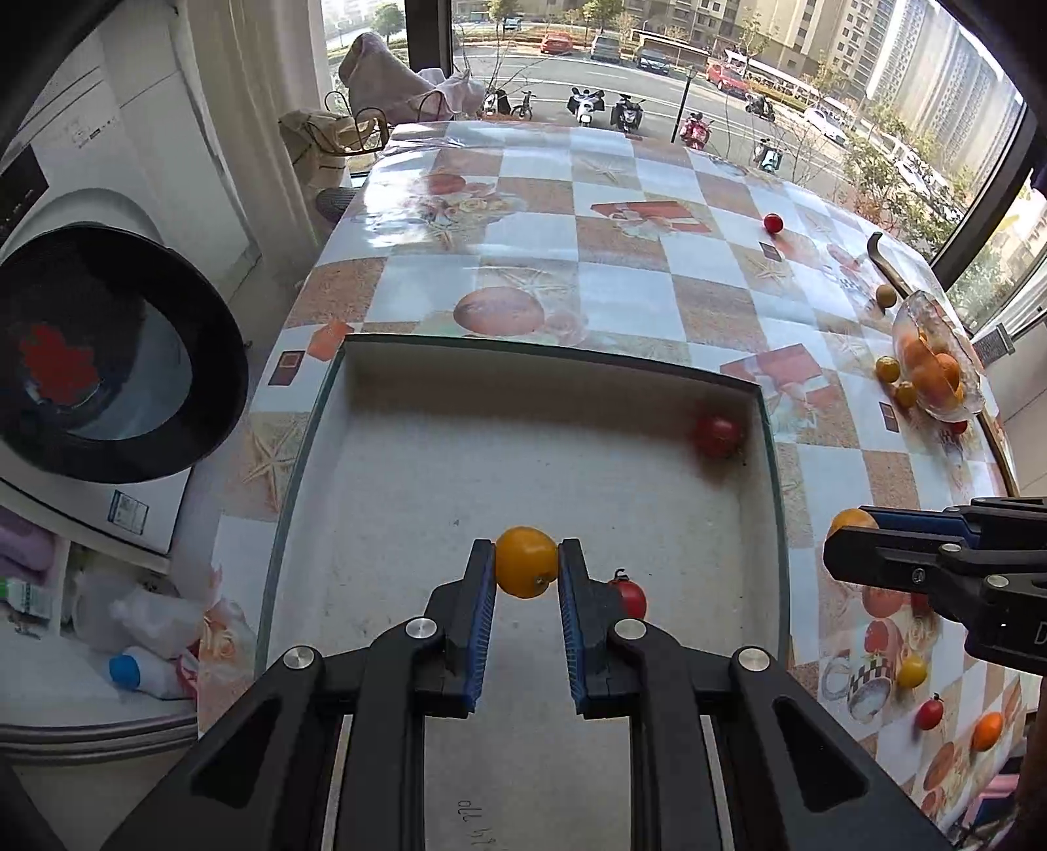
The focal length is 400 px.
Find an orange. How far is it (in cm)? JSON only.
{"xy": [525, 554], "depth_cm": 11.6}
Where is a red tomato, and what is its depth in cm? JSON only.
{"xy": [718, 435], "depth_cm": 18.4}
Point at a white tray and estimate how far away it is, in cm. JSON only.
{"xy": [438, 444], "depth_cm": 19.2}
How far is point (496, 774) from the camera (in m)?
0.129
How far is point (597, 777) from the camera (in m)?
0.130
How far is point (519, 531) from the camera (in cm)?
12.3
